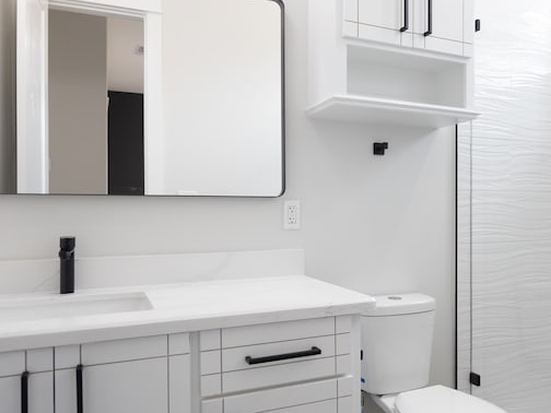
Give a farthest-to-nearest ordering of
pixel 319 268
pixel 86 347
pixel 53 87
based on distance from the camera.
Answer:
pixel 319 268 → pixel 53 87 → pixel 86 347

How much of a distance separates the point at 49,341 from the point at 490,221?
1790 millimetres

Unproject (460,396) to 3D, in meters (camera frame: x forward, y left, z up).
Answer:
(1.57, -0.67, -0.68)

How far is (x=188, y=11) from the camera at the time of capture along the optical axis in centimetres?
163

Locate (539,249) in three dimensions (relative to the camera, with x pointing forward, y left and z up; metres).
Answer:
(2.06, -1.25, -0.20)

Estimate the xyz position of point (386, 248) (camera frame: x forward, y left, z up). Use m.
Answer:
(1.91, -0.48, -0.18)

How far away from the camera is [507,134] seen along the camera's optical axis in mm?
2012

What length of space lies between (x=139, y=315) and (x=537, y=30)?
2.10 meters

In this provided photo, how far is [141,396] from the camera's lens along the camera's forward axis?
1095 mm

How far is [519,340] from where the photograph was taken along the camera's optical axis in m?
2.05

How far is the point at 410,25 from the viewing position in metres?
1.63

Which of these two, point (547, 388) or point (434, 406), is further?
point (547, 388)

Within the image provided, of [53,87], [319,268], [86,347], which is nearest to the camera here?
[86,347]

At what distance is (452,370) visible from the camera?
203cm

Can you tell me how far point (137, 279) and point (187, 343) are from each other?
51 cm

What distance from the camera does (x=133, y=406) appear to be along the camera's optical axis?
1.09 meters

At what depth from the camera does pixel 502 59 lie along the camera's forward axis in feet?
6.55

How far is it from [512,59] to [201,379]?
191 centimetres

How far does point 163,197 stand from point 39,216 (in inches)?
15.4

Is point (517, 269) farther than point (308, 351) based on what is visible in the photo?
Yes

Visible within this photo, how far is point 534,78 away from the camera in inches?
80.4

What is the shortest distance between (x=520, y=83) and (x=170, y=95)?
1.58 meters

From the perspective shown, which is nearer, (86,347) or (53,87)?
(86,347)
